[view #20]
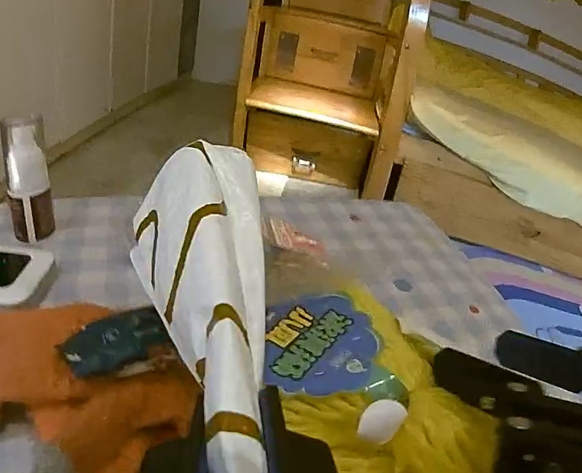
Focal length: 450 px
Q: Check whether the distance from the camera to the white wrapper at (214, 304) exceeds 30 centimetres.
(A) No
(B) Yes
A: A
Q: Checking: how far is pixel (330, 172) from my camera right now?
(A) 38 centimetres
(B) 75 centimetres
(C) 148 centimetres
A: C
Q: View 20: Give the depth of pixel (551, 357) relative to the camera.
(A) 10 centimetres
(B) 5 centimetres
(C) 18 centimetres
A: C
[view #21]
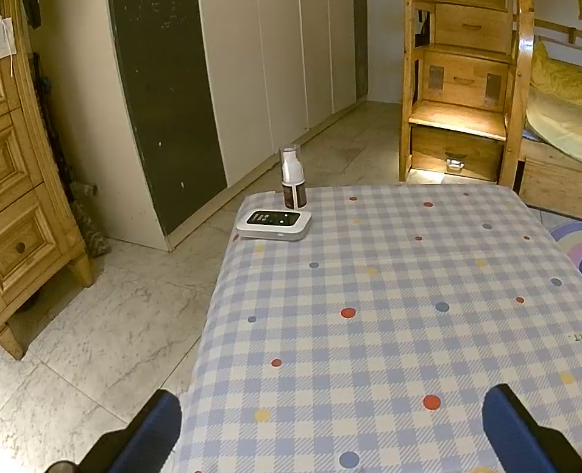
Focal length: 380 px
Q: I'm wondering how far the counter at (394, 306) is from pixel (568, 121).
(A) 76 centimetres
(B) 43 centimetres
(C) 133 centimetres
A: C
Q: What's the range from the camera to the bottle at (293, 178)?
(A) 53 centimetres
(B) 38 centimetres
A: A
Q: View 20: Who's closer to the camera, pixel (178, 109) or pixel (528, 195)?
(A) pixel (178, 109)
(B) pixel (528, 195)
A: B
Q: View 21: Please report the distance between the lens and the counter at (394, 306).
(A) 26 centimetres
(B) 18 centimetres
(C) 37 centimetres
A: C
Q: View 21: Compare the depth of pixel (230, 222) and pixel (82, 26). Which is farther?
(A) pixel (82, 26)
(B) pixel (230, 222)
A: B
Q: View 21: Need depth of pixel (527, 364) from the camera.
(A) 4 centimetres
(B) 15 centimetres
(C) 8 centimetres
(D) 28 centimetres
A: D
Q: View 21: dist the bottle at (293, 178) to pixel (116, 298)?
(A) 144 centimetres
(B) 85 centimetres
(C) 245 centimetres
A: B
